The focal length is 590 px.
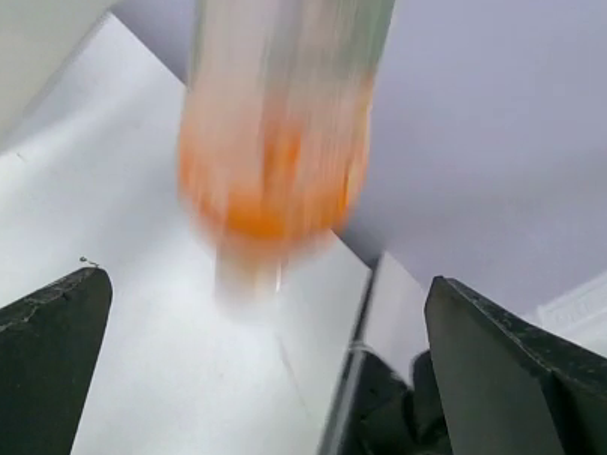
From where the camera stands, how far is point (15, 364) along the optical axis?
10.1cm

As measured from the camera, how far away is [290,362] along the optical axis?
585 mm

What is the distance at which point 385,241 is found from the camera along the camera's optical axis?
810 millimetres

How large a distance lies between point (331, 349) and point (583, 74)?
0.406 meters

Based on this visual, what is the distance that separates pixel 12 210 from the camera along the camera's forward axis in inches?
17.81

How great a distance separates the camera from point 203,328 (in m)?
0.528

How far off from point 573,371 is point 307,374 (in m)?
0.523

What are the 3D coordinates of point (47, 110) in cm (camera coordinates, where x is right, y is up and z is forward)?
(-23.6, 10.8, 53.3)

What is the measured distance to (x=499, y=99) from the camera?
68.1 centimetres

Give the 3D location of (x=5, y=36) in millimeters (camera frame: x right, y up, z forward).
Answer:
(-170, 109, 329)

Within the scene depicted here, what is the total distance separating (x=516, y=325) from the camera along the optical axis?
0.356 feet

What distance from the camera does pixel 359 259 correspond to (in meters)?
0.790

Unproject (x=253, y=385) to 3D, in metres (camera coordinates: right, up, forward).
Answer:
(-0.046, -0.142, 0.533)

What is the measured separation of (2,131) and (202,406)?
0.265 meters

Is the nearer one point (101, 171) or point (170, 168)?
point (101, 171)

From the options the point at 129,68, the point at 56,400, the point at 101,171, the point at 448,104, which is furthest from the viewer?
the point at 448,104

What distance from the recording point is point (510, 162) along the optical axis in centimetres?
71.6

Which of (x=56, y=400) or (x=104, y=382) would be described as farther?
(x=104, y=382)

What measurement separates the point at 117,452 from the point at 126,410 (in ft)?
0.103

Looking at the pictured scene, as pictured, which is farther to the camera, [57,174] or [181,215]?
[181,215]

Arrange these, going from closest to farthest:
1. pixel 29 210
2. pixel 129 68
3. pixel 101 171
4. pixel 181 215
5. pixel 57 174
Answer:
pixel 29 210, pixel 57 174, pixel 101 171, pixel 181 215, pixel 129 68

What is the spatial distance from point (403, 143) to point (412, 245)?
5.87 inches

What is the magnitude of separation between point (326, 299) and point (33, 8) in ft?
1.491
